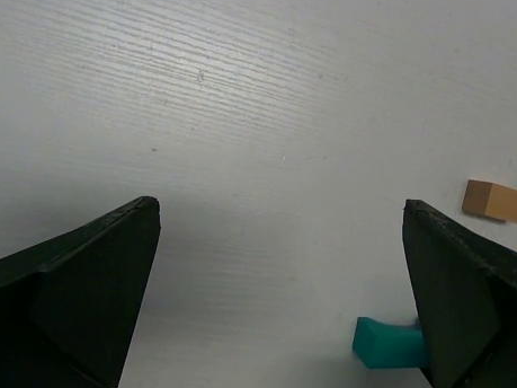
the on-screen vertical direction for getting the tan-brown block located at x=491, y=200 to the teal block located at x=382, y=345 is down
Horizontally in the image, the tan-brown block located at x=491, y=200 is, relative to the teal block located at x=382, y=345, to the right.
